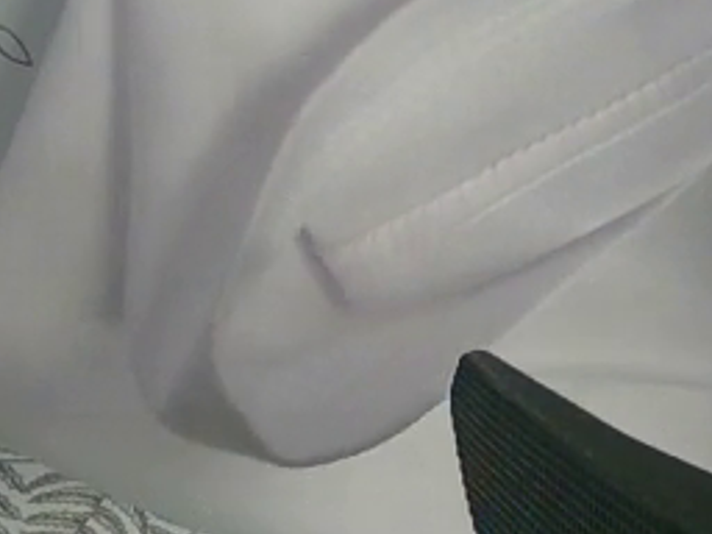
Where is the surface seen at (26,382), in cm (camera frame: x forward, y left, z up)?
(18.1, 5.6, -2.0)

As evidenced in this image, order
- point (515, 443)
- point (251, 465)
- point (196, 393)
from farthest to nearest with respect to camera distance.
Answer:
1. point (251, 465)
2. point (196, 393)
3. point (515, 443)

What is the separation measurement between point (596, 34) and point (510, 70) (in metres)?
0.019

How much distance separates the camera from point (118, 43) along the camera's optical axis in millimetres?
167

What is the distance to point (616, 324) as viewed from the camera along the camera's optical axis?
0.811 ft

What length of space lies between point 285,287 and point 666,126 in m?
0.082

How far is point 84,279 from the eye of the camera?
180 millimetres

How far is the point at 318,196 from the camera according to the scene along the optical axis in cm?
19.1

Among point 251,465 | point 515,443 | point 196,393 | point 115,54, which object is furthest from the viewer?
point 251,465

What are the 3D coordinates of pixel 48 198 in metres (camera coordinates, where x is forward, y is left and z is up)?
(0.171, 0.050, 0.011)

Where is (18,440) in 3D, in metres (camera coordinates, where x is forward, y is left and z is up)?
(0.186, 0.059, -0.031)

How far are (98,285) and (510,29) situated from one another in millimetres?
86

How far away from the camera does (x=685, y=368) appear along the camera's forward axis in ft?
0.854

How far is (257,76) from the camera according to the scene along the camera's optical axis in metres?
0.178

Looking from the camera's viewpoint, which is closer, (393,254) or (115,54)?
(115,54)

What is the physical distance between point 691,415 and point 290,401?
11.0 cm

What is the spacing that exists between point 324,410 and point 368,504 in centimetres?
3.4

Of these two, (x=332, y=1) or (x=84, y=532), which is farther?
(x=84, y=532)

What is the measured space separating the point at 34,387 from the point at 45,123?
47 millimetres

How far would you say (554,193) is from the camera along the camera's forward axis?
21.4cm

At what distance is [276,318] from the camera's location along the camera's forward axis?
0.643 ft

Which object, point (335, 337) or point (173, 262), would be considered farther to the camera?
point (335, 337)

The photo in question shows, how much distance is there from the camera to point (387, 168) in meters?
0.197
